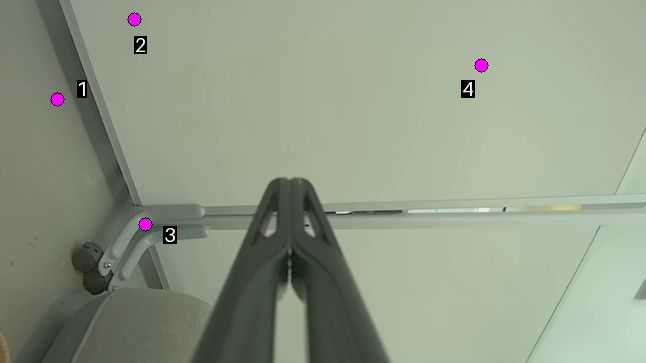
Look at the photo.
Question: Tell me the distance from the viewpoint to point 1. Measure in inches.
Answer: 26.7

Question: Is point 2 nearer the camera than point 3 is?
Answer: Yep.

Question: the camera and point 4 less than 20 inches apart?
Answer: Nope.

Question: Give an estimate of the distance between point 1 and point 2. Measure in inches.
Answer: 9.4

